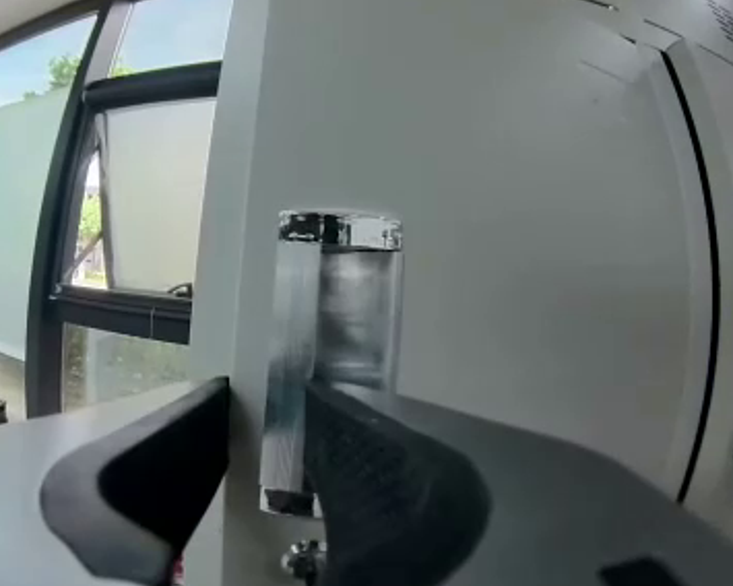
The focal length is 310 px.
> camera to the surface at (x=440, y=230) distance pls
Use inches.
Close to 5.1 in.
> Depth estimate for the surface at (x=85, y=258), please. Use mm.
Depth: 878 mm.
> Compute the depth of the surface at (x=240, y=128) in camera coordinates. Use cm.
Roughly 13.1 cm from the viewpoint.
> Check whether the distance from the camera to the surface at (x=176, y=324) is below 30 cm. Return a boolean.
false
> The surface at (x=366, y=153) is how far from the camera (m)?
0.122 m or so.
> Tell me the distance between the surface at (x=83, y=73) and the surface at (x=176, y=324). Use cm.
It comes to 106.8 cm.
